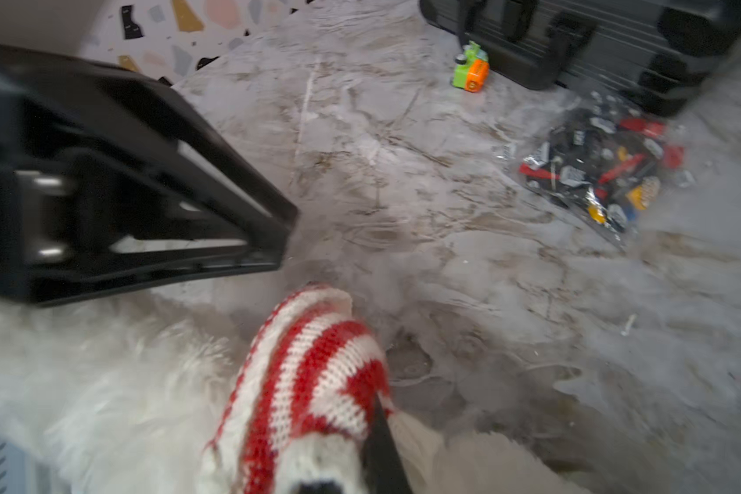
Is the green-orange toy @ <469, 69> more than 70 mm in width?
No
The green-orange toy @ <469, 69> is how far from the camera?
328 mm
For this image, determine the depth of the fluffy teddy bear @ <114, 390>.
105 mm
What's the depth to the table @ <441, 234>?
261 mm
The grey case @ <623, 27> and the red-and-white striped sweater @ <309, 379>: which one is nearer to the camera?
The red-and-white striped sweater
